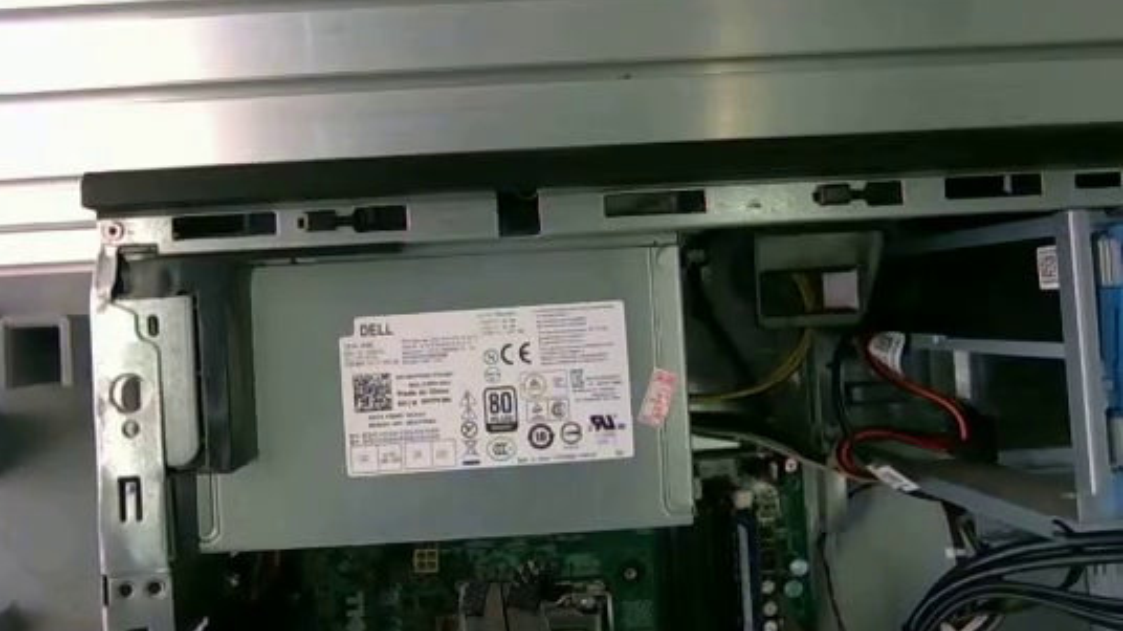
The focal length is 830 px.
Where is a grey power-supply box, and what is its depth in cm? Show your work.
Pixel: (453, 395)
Edge pixels: (257, 403), (681, 379)
Apparent size = √((681 - 257)² + (403 - 379)²) = 425 px
Real size ≈ 11.4 cm
Depth = focal length × real size / apparent size = 830 × 11.4 / 425 = 22.3 cm
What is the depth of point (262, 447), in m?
0.220
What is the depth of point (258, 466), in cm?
22.0
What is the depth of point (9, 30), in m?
0.380
